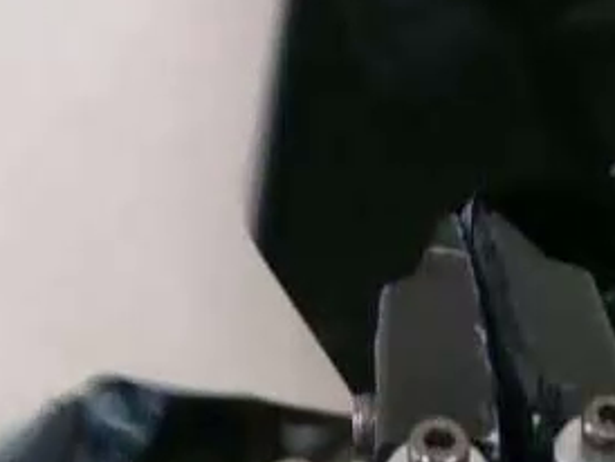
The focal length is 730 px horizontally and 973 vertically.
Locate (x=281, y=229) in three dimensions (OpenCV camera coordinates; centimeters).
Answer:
(-1.6, -0.1, 46.8)

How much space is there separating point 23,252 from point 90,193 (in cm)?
9.2

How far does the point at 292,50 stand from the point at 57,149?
235 mm

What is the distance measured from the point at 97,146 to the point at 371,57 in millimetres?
243

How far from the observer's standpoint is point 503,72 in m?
0.412

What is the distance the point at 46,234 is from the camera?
0.625m

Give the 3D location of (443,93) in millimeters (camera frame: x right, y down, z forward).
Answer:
(81, -62, 428)

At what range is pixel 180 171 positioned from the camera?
1.830ft

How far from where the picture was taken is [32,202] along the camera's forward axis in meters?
0.615

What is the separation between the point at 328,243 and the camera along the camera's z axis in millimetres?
469

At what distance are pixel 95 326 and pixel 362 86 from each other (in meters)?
0.331

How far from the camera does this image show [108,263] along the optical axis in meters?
0.618

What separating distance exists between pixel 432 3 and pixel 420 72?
33 millimetres

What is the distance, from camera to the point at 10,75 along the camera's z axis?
567mm

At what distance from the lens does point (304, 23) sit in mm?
433

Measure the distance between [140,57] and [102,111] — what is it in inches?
1.99

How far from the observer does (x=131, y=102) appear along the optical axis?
21.46 inches

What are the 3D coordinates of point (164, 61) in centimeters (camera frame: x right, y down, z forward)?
(-9.8, -8.9, 52.2)
